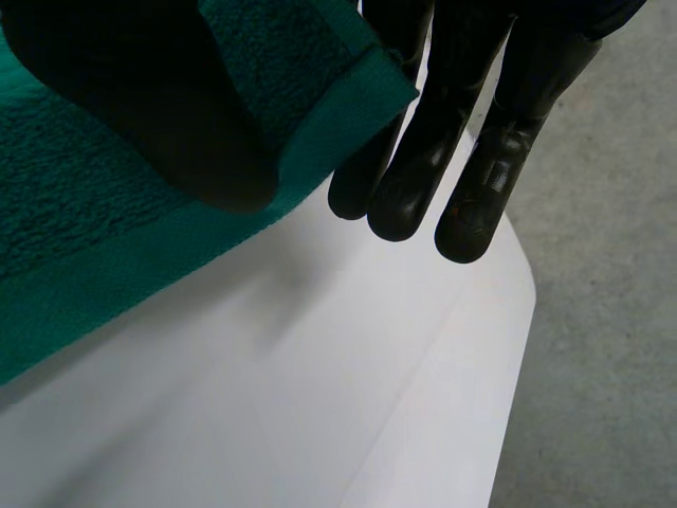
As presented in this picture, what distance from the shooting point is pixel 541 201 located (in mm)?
552

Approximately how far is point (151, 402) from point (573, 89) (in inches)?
21.37

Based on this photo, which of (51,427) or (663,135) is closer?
(51,427)

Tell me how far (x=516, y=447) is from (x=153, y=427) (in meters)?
0.769

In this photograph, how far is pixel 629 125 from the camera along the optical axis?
473 millimetres

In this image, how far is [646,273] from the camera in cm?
52.4

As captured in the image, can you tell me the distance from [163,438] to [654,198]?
0.572 metres

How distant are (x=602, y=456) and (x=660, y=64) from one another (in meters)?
0.577

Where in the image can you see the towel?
(74, 222)

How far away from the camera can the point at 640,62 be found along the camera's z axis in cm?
44.7

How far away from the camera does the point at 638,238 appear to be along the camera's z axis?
20.22 inches

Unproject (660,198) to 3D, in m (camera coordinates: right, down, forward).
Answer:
(0.383, -0.061, 0.486)

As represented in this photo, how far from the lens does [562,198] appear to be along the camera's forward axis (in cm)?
53.8

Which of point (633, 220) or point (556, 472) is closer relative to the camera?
point (633, 220)

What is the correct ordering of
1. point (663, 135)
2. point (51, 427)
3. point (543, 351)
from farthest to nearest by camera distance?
1. point (543, 351)
2. point (663, 135)
3. point (51, 427)

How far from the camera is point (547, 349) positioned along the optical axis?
0.632 m

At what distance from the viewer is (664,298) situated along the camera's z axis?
525 mm

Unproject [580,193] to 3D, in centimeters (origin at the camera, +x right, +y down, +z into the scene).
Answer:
(31.2, -7.3, 52.6)
